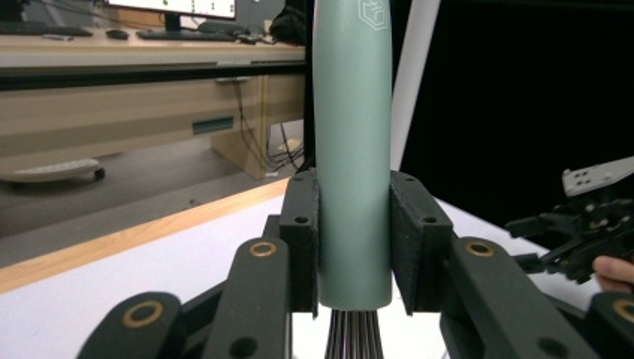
Q1. I want to know how far the spot at pixel (x=108, y=280) is from the camera. I need it in m. Number only.
A1. 0.38

Q2. Find the depth of the spot at pixel (x=234, y=136). I need it in m. Number only.
A2. 2.01

Q3. Give the 3D distance separating the spot at pixel (x=79, y=141) and the spot at pixel (x=308, y=296). I need it in m. Number only.
A3. 1.51

Q4. Can you tell me whether the spot at pixel (x=130, y=17) or the spot at pixel (x=589, y=207) is closer to the camera?
A4. spot at pixel (x=589, y=207)

Q5. Find the depth of the spot at pixel (x=422, y=120). I need it in m. Number only.
A5. 1.37

Q6. depth from camera for the spot at pixel (x=308, y=296)
I need it in m. Number only.
A6. 0.08

Q7. Guess how far the spot at pixel (x=79, y=141) is from the lens. I need it in m. Number only.
A7. 1.26

Q8. What's the 3D distance the spot at pixel (x=589, y=207) to the spot at pixel (x=108, y=280) in m? Number only.
A8. 0.56

